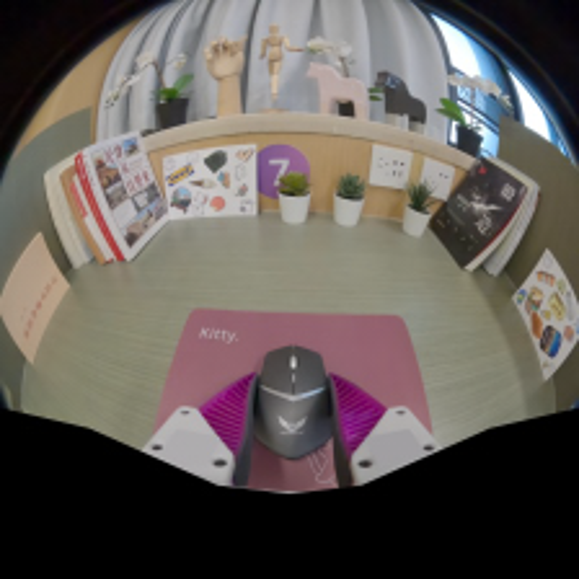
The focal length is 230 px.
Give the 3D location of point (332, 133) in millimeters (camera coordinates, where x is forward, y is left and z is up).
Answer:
(347, -80, 294)

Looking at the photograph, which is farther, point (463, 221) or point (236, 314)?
point (463, 221)

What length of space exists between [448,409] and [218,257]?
14.89 inches

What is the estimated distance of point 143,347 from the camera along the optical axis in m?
0.220

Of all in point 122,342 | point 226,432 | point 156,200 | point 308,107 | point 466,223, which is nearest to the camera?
point 226,432

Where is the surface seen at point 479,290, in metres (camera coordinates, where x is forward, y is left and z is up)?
(0.298, -0.342, -0.004)

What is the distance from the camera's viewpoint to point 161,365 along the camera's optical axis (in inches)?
8.13

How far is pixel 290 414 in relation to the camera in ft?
0.419

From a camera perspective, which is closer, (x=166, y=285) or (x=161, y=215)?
(x=166, y=285)

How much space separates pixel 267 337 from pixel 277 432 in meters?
0.121

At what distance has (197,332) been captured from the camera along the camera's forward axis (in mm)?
240

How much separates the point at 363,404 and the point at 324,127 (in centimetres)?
43.4

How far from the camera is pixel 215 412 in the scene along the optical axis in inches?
3.96

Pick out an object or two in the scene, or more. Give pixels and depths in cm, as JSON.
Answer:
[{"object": "pink mouse mat", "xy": [259, 339], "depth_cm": 23.6}, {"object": "back edge stand picture cards", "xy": [213, 177], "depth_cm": 40.2}, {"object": "green table", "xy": [130, 350], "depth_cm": 21.5}]

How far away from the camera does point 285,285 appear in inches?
11.79

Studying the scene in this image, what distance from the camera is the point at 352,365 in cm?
21.4

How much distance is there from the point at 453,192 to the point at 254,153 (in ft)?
1.475

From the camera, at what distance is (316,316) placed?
26.0 cm
